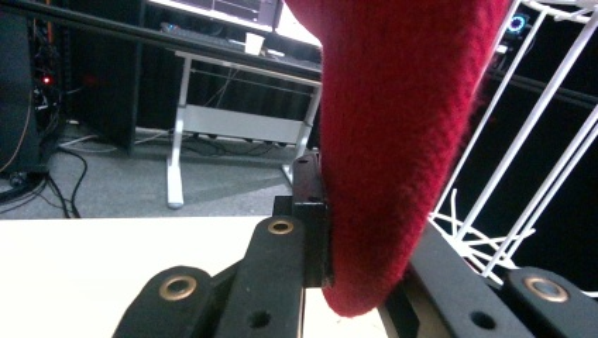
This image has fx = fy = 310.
Let me know the depth of the surface at x=164, y=44. I need it in meters. Reply in plain English.
Answer: Maybe 0.90m.
Which is farther out, the white cup at pixel x=253, y=44 or the surface at x=241, y=209? Reply in plain English.
Answer: That would be the surface at x=241, y=209.
Report the depth value at the surface at x=281, y=47. I need it in meters. Reply in plain English.
Answer: The surface at x=281, y=47 sits about 1.65m away.
Of the surface at x=200, y=176 and the surface at x=114, y=16, which is a longer way from the camera? Reply in plain English.
Answer: The surface at x=200, y=176 is farther.
depth from camera for the surface at x=55, y=51
I need it in meters. Reply in plain English.
Answer: It's roughly 1.45m from the lens.
If I'm looking through this camera, how far away is the surface at x=212, y=180? I need it in meters. Reply in plain English.
Answer: I'd say 1.71m.
